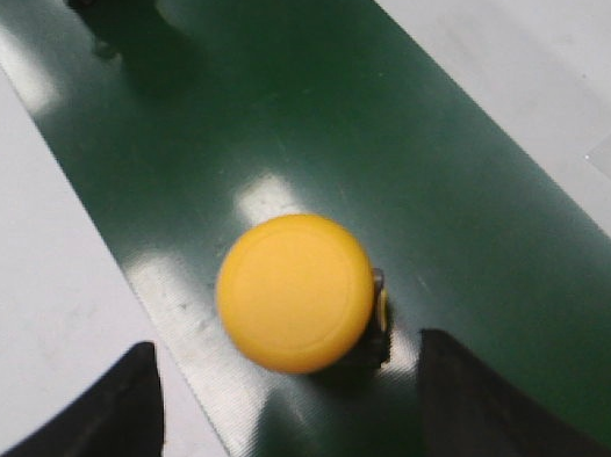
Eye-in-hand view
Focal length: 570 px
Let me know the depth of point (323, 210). ~21.7 centimeters
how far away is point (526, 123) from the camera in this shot ~28.7 centimeters
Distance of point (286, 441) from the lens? ~19.5 centimeters
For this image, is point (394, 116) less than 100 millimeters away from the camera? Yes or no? no
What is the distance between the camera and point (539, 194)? ~20.5 centimeters
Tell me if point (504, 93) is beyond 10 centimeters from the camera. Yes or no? yes
